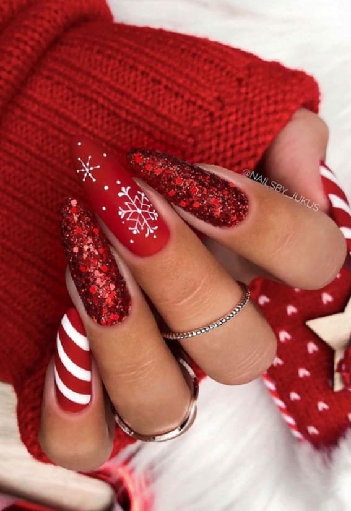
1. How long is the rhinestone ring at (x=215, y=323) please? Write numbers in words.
two centimetres
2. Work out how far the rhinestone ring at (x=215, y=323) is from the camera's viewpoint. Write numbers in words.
fourteen centimetres
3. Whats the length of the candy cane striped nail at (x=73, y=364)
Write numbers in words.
two centimetres
